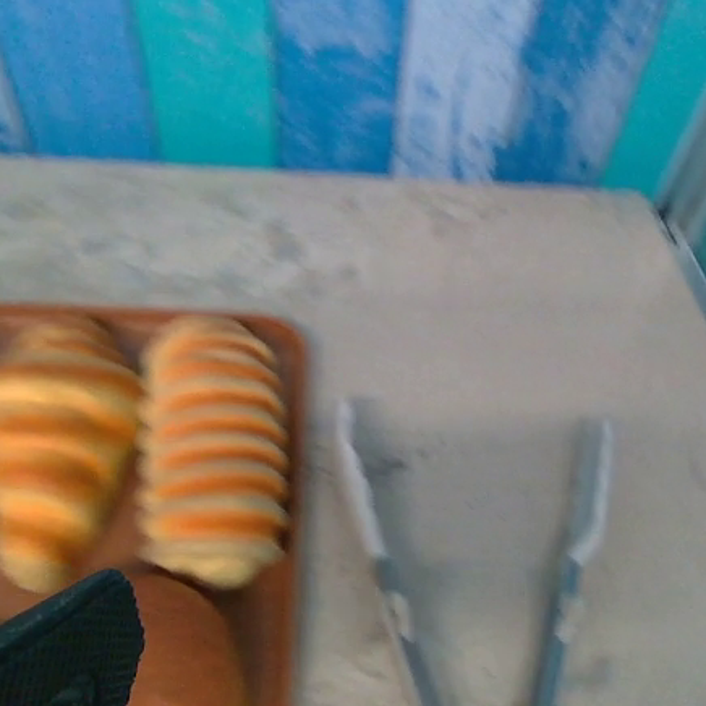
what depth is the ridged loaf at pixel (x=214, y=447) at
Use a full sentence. The z-distance from the camera to the ridged loaf at pixel (x=214, y=447) is 291 millimetres.
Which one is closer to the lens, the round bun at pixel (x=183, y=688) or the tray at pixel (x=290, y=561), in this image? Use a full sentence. Of the tray at pixel (x=290, y=561) and the round bun at pixel (x=183, y=688), the one nearer the lens is the round bun.
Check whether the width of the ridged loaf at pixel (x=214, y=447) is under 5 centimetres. no
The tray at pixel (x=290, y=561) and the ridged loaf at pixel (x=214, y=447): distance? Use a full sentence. The tray at pixel (x=290, y=561) and the ridged loaf at pixel (x=214, y=447) are 63 millimetres apart.
